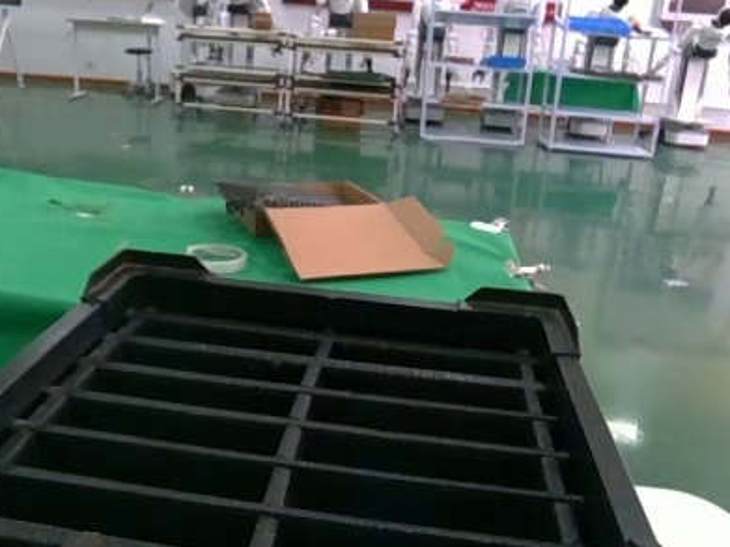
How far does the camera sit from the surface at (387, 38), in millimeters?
Around 6365 mm.
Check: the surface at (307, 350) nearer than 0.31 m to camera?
No
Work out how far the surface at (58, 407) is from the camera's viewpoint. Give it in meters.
That's 0.412 m.
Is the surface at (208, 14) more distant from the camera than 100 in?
Yes
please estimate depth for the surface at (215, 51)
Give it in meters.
6.732 m, roughly.
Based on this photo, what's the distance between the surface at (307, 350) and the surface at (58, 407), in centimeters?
Just about 17.3 cm.
